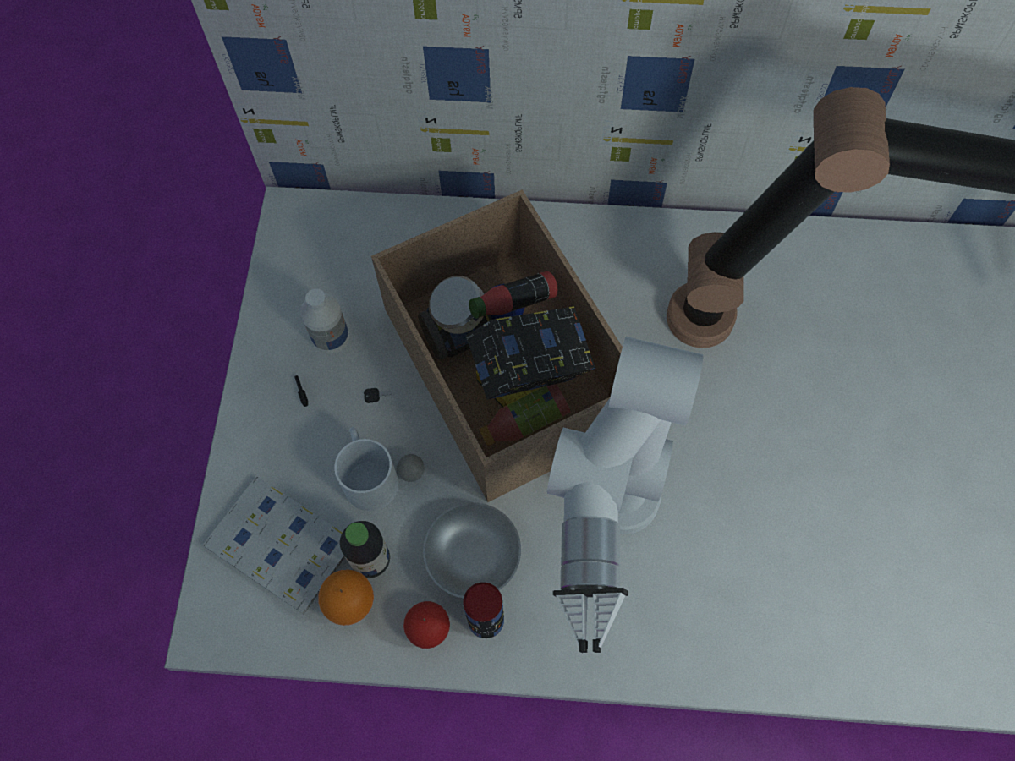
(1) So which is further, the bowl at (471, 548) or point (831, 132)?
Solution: Looks like the bowl at (471, 548).
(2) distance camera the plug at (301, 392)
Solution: About 1.58 meters.
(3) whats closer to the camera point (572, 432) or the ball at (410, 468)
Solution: Closer: point (572, 432)
